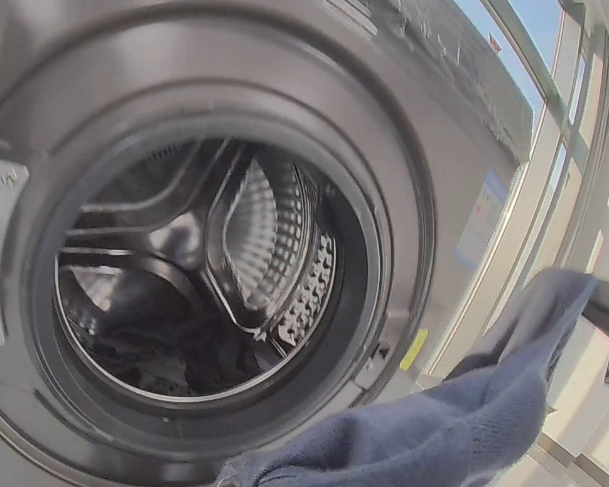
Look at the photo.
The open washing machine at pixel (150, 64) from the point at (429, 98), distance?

~23.5 cm

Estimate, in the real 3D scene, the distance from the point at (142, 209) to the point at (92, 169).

~29.1 cm

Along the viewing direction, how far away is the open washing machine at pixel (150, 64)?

~18.8 cm

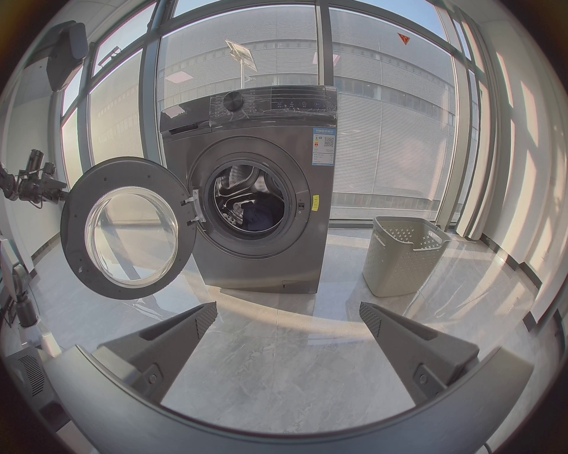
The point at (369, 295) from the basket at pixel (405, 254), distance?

~29.6 cm

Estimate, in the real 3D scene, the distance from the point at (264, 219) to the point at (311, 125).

~38.3 cm

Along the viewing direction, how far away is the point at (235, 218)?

~60.2 cm

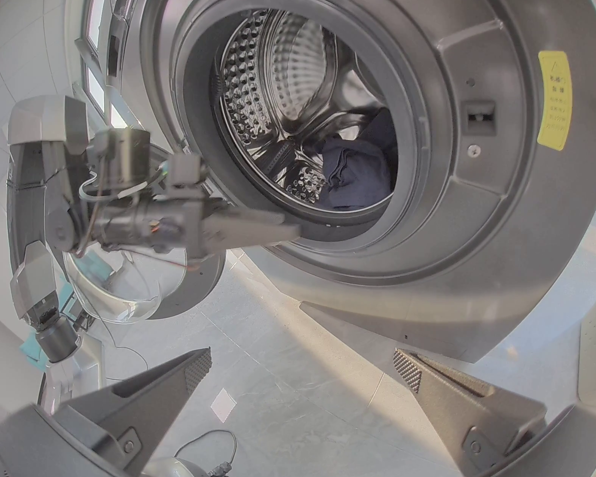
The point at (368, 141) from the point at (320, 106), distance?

~16.4 cm

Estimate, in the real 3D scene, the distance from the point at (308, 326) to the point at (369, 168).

~45.7 cm

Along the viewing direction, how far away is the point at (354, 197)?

~31.6 cm

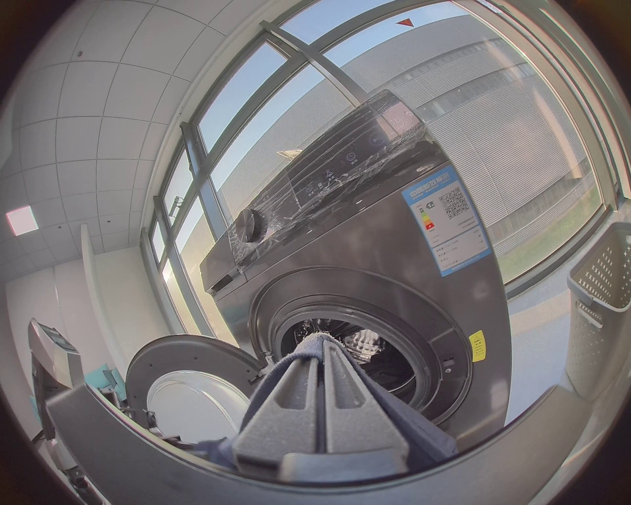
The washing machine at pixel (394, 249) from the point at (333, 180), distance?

~11.5 cm

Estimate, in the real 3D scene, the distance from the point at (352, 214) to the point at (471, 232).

~14.3 cm

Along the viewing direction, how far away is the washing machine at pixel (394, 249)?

~19.6 cm

